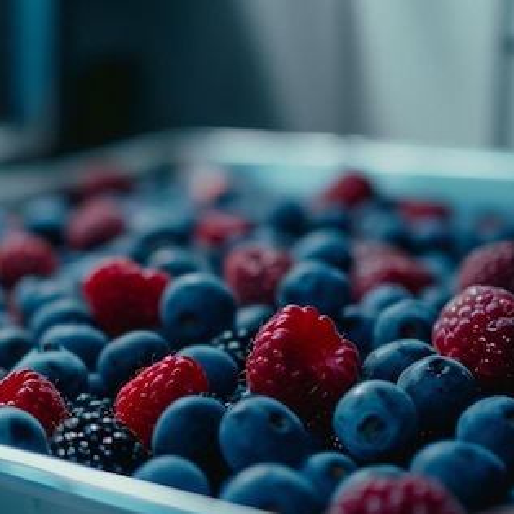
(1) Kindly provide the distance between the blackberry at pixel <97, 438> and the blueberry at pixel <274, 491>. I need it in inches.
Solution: Around 1.6 in.
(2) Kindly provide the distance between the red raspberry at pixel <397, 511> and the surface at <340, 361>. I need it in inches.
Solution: Around 2.7 in.
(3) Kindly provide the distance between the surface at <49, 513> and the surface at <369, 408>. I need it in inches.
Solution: Around 2.5 in.
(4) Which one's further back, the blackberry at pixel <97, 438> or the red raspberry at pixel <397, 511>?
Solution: The blackberry.
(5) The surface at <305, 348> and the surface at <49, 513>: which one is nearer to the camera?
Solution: The surface at <49, 513>.
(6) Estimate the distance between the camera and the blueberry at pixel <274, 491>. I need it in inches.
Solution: Around 10.2 in.
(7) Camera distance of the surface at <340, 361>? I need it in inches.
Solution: Around 12.2 in.
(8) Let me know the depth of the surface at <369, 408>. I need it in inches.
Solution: Around 11.2 in.
